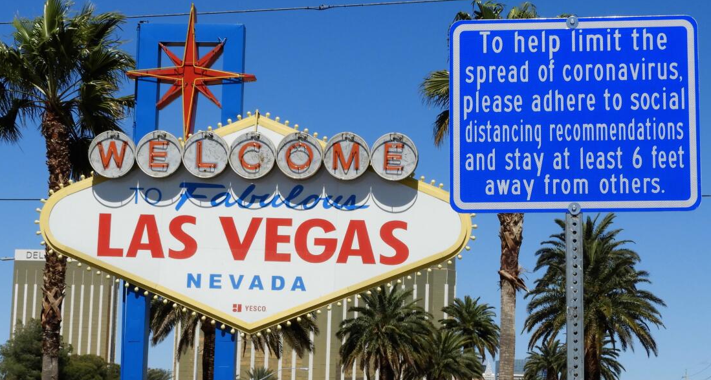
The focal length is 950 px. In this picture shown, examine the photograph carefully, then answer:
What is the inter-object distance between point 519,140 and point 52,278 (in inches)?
613

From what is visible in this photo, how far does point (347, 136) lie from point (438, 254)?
2.63 m

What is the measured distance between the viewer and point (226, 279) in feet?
55.4

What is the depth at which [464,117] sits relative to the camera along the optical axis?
8737 millimetres

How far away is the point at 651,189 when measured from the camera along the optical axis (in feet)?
27.6

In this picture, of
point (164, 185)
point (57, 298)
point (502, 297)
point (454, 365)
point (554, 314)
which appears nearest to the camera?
point (164, 185)

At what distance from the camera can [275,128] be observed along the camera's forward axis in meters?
17.6

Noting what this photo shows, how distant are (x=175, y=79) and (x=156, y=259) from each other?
3.95 meters

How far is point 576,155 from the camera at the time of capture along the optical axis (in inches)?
335

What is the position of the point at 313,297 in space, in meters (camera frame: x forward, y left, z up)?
(16.79, 0.74, -1.90)

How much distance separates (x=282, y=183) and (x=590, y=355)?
28.4m

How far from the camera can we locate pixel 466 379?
59337 mm

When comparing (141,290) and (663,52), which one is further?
(141,290)

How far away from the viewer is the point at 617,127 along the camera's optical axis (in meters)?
8.57

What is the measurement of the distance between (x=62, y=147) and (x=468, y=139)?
15.3 meters

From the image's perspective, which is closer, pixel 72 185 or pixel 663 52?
pixel 663 52

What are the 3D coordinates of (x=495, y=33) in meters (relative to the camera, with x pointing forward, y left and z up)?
(8.90, -1.32, 1.47)

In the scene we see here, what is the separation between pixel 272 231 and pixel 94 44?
8.29 m

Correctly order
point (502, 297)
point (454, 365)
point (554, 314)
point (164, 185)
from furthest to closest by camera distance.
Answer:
point (454, 365) > point (554, 314) > point (502, 297) > point (164, 185)

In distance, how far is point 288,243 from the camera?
1693 cm

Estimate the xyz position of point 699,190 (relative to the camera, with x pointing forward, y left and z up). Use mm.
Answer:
(8384, -3042, -6)

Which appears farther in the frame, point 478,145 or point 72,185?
point 72,185

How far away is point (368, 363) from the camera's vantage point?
51656mm
